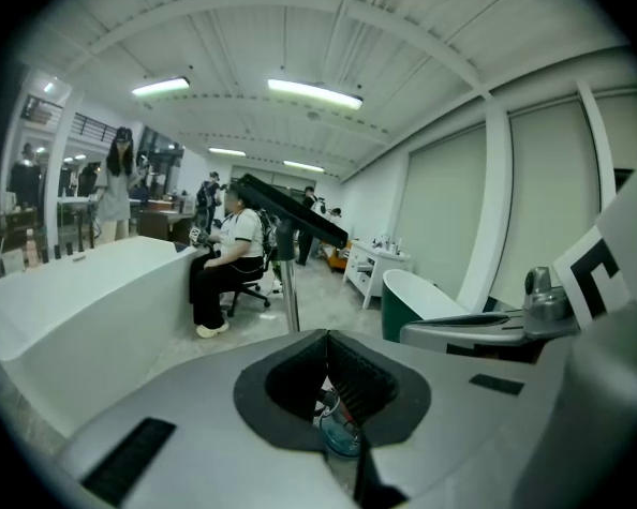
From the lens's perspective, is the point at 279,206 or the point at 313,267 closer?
the point at 279,206

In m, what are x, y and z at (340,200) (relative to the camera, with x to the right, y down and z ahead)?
(0.774, -1.907, 5.527)

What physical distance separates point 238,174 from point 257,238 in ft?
16.23

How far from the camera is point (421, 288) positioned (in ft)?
4.71

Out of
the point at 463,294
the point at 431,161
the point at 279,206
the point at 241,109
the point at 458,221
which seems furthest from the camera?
the point at 241,109

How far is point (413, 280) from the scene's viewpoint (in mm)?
1508

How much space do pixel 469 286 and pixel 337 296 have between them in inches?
64.91

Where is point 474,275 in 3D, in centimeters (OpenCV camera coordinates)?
(137.1, 20.1, 107.9)

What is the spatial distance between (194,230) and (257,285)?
1012 millimetres

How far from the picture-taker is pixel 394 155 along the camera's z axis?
268.3 centimetres

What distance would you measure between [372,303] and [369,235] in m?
1.55

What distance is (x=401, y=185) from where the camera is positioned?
2.52 metres

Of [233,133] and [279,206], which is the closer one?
[279,206]

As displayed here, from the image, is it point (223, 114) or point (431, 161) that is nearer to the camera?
point (431, 161)

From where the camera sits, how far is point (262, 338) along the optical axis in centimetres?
121.5

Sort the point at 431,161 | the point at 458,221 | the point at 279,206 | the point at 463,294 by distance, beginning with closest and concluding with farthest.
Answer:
1. the point at 279,206
2. the point at 463,294
3. the point at 458,221
4. the point at 431,161

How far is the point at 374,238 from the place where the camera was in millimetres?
2858

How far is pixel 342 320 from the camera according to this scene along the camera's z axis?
1719mm

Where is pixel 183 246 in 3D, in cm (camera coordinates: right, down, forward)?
(-121.3, -6.0, 123.1)

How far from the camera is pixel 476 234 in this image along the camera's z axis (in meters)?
1.23

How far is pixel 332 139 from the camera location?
3.32 meters

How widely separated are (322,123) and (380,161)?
1633 mm

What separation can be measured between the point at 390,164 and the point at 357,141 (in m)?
1.03
